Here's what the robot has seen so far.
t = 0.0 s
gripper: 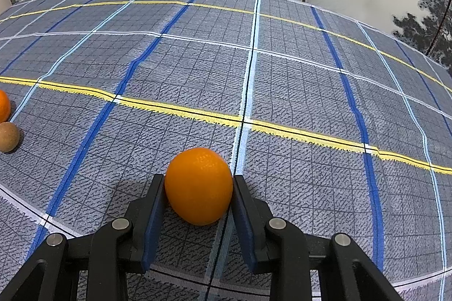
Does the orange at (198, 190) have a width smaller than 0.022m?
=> no
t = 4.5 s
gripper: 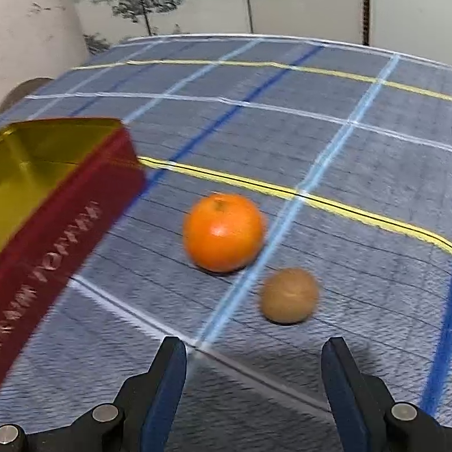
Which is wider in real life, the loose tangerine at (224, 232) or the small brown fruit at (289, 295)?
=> loose tangerine
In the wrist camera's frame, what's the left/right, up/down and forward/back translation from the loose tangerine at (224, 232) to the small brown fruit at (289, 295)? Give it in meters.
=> right 0.028, then down 0.027, then back 0.018
